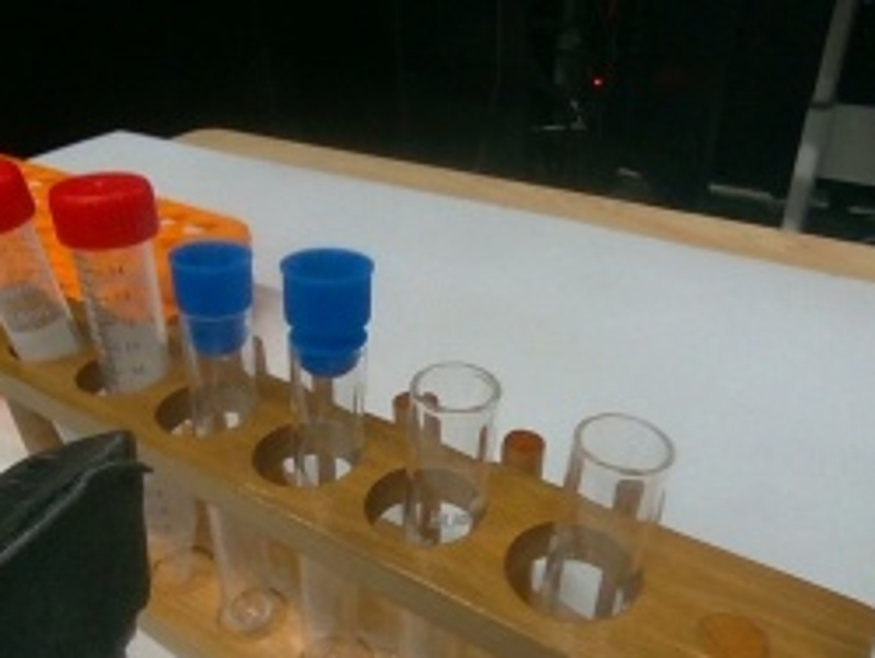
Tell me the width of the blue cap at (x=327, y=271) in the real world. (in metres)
0.015 m
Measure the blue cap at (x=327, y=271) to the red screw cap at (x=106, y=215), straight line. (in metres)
0.051 m
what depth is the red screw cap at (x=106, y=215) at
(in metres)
0.152 m
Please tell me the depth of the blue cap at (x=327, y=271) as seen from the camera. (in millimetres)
137 mm
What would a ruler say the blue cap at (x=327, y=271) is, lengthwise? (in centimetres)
2.3 cm
